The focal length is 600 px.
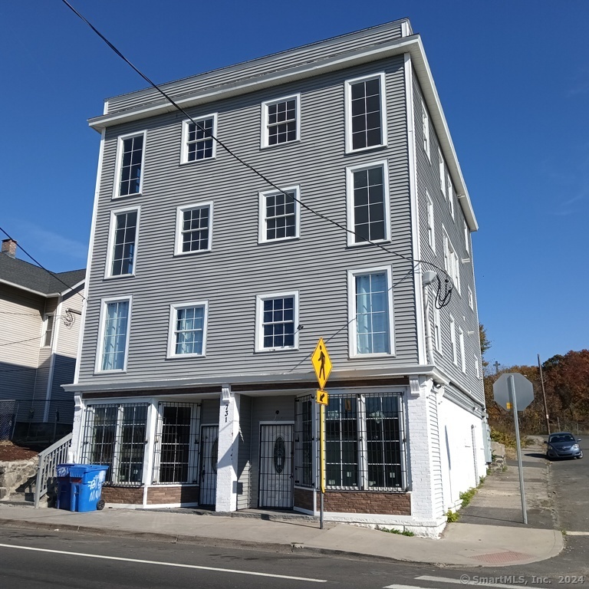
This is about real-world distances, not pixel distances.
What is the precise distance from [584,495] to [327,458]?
30.6 feet

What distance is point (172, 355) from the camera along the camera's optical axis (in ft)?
57.1

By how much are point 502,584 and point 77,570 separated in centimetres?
582

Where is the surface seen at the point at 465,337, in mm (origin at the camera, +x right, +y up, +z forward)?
(6900, -1713, 24234)

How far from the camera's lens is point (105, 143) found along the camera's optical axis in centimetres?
2059

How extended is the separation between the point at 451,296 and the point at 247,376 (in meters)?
8.23

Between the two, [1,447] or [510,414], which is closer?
[1,447]

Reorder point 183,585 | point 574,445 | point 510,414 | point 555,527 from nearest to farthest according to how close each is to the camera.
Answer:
point 183,585, point 555,527, point 574,445, point 510,414

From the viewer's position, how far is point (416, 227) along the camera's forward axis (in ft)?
50.1

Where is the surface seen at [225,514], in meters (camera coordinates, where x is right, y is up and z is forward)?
(-1.76, -5.59, 15.26)

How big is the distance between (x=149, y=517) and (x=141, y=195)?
32.4 feet

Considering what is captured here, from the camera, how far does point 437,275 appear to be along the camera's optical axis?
16.4m

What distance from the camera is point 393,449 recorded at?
13961 millimetres

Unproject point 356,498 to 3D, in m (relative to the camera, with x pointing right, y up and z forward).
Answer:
(1.42, -4.70, 13.88)

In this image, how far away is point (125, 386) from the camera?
57.7 ft

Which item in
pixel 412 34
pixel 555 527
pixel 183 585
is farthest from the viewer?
pixel 412 34

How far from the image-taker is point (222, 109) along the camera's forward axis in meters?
18.9

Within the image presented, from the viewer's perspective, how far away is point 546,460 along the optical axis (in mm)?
30891

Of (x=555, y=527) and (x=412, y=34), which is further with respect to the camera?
(x=412, y=34)

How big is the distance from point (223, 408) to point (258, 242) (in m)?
4.72

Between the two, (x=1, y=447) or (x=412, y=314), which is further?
(x=1, y=447)

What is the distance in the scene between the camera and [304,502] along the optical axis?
1496cm

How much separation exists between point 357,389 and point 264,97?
941 centimetres
